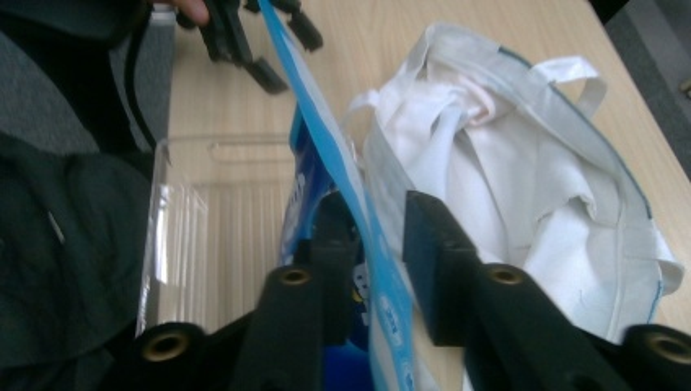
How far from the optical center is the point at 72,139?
41.64 inches

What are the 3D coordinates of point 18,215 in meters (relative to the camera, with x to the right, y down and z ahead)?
(-0.312, 0.020, 0.336)

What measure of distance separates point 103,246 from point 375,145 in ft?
0.96

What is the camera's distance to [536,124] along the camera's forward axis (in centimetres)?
34.0

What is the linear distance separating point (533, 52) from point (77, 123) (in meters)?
1.23

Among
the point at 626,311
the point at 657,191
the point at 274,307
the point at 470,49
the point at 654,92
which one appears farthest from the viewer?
the point at 654,92

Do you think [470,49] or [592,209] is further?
[470,49]

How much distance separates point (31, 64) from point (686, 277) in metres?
1.64

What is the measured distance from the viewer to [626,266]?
0.941 ft

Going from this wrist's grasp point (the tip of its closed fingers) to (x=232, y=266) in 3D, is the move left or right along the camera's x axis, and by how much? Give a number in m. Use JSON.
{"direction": "left", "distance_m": 0.112}

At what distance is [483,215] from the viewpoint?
369mm

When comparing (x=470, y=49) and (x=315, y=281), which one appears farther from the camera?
(x=470, y=49)

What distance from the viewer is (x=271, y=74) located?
1.089 ft

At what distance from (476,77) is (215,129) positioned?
11.14 inches

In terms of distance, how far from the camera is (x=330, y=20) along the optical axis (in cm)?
46.1

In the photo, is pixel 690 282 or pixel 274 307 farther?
pixel 690 282

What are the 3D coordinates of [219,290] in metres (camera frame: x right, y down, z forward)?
(-0.112, 0.085, 0.315)

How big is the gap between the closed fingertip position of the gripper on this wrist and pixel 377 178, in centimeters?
19.5

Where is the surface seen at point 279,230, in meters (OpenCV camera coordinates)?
(-0.063, 0.034, 0.343)

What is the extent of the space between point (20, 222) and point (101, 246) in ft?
0.23

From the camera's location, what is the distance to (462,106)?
1.179ft

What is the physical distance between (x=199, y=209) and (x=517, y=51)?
1.492 ft

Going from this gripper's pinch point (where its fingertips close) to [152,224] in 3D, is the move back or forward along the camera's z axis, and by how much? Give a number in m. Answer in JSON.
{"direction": "forward", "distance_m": 0.137}

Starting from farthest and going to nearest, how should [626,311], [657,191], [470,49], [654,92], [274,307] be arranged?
[654,92] > [657,191] > [470,49] > [626,311] > [274,307]

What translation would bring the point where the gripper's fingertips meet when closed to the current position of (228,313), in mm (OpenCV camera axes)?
(-110, 97, 196)

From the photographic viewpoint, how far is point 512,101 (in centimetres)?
35.2

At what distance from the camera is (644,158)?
0.43 metres
